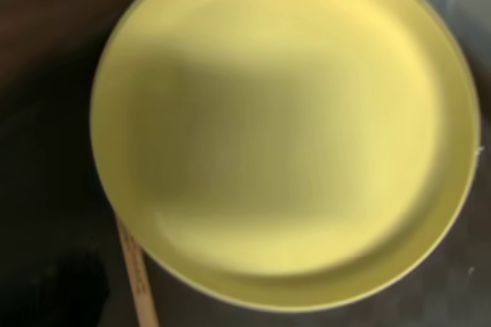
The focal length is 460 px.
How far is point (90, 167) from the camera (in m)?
0.212
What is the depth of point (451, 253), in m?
0.224
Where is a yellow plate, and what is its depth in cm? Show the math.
Position in the image: (286, 110)
Edges: (131, 230), (438, 18)
Span in the image = √((438 - 131)² + (230 - 18)²) = 373 px
True span ≈ 18.4 cm
Distance from the camera = focal length × true span / span in the image = 460 × 18.4 / 373 = 22.7 cm
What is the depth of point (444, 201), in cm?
21.9
